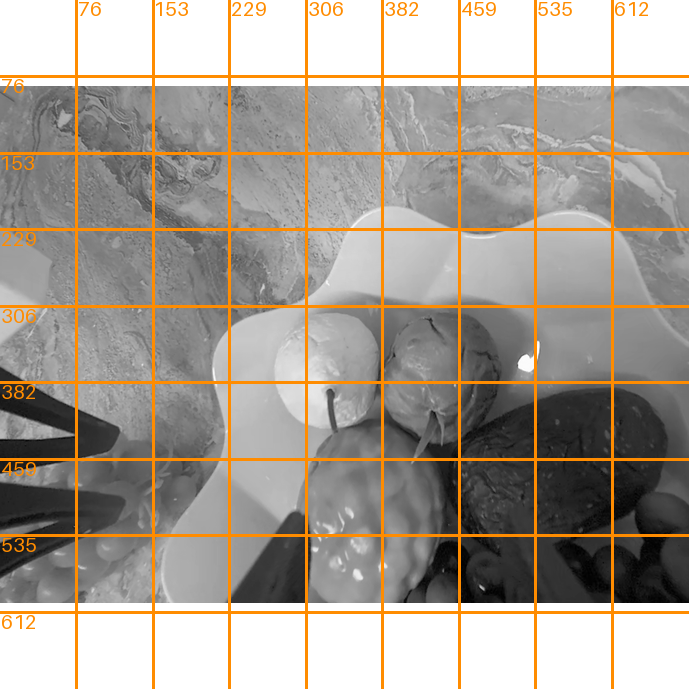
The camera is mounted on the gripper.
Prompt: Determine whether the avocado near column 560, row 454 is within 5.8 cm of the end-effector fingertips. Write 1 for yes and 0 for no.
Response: 0

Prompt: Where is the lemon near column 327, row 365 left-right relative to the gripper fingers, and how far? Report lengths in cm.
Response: left by 2.9

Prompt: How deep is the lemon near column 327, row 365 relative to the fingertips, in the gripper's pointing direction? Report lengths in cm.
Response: 7.5

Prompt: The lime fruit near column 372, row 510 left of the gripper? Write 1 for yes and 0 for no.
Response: 1

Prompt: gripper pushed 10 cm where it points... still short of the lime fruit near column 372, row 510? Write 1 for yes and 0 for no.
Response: 0

